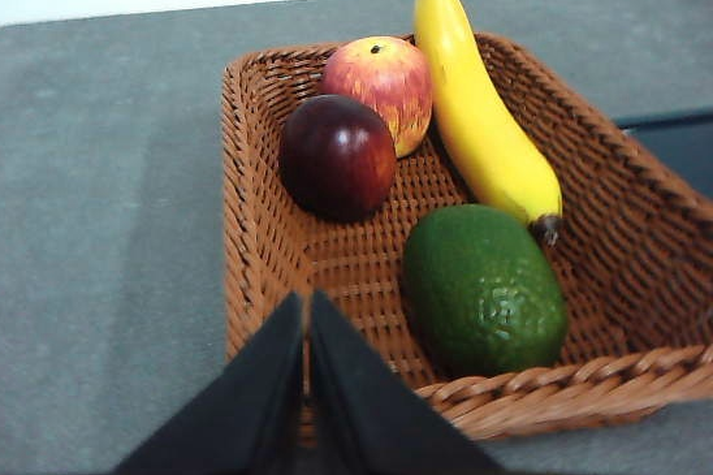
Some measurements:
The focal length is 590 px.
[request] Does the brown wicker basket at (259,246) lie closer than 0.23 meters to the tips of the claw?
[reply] Yes
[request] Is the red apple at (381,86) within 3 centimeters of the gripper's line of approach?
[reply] No
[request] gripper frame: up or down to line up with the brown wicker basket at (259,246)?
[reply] down
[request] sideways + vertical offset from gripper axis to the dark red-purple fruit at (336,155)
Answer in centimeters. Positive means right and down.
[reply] (1.4, 2.8)
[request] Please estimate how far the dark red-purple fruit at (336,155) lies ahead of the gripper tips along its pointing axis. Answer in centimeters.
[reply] 17.6
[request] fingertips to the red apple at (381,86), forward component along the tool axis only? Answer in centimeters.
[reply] 22.6
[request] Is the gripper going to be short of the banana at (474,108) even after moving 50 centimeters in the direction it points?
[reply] No
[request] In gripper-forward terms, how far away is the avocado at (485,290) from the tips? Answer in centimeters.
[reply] 8.2
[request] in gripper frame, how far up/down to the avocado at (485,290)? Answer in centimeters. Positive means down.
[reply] 4.7
